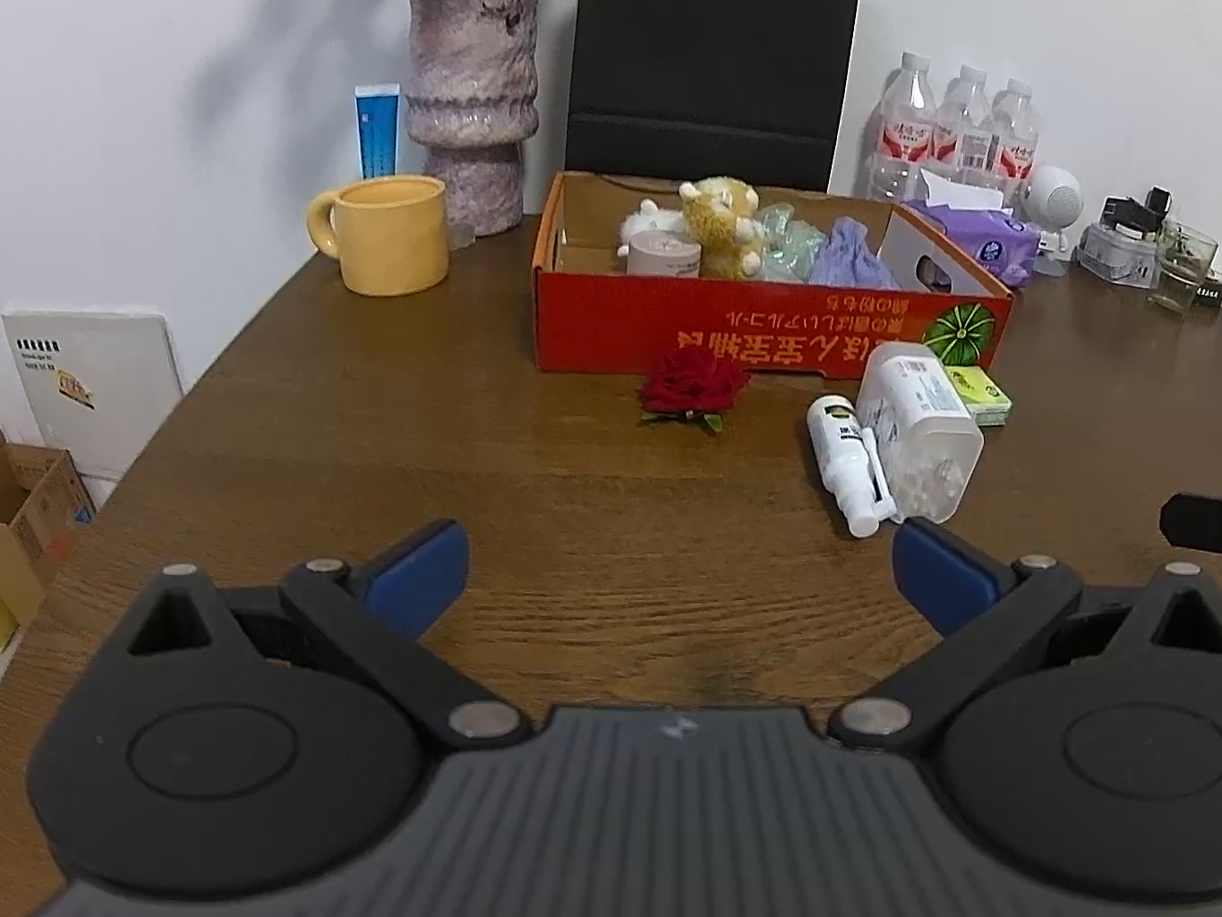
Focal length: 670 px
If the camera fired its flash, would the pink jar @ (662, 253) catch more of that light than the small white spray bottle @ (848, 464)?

no

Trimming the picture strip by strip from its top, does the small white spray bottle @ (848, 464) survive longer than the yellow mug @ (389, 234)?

yes

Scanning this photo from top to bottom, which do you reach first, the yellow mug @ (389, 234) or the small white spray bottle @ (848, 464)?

the yellow mug

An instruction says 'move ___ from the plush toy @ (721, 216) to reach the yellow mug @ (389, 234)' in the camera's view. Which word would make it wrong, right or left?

right

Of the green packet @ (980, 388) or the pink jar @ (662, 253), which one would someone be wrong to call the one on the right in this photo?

the pink jar

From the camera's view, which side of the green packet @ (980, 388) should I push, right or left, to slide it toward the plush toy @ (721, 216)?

right

